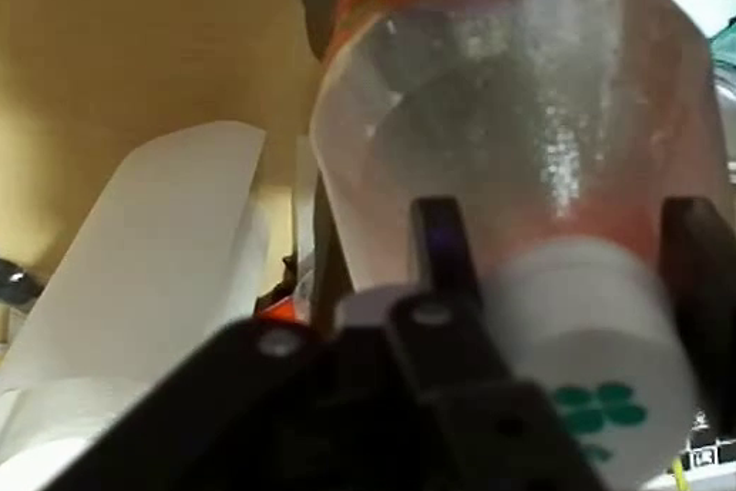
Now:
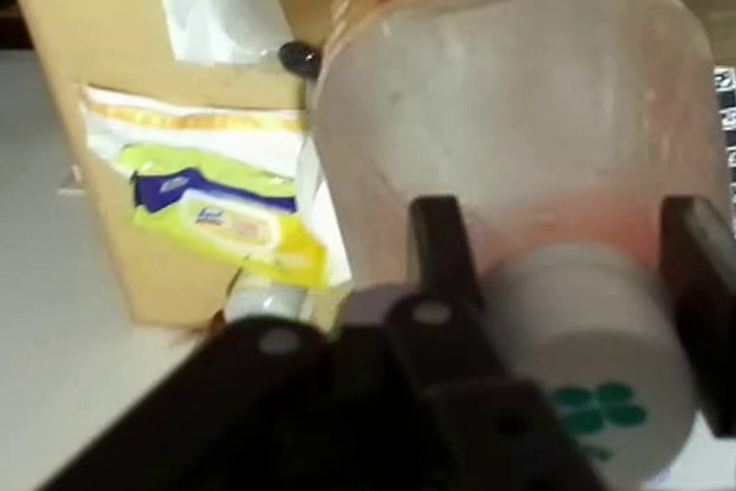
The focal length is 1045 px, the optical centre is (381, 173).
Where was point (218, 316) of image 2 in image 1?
out of view
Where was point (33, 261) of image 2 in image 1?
out of view
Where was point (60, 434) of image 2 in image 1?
out of view
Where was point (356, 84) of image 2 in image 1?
moved
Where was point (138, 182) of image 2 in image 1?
out of view
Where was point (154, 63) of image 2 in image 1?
out of view
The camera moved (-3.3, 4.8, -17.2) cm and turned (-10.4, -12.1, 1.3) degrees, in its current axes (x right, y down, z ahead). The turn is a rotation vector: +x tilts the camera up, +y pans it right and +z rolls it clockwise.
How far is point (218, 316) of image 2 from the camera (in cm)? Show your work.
In image 1: out of view, so can't triangulate
Depth by eye ≈ 119.2 cm
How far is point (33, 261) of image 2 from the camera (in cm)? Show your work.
In image 1: out of view, so can't triangulate
Depth by eye ≈ 138.8 cm
